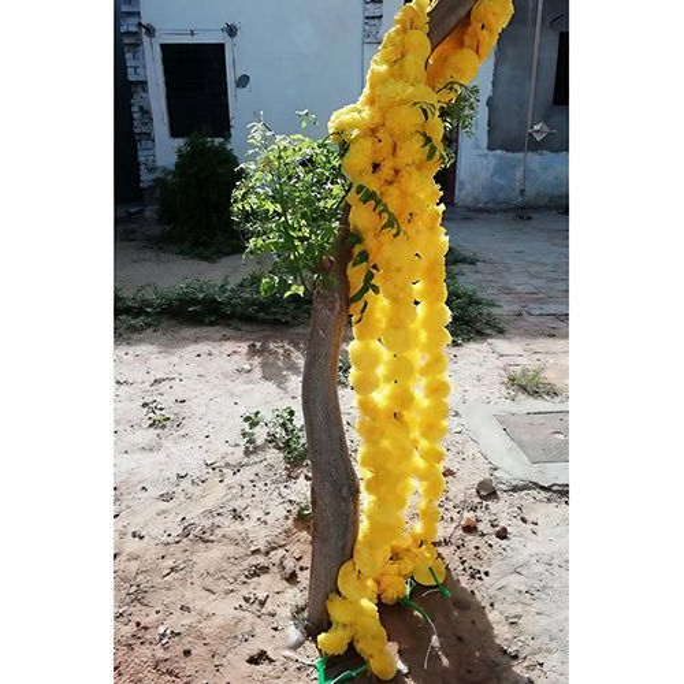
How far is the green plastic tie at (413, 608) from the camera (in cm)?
236.3
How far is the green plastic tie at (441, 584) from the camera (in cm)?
246.3
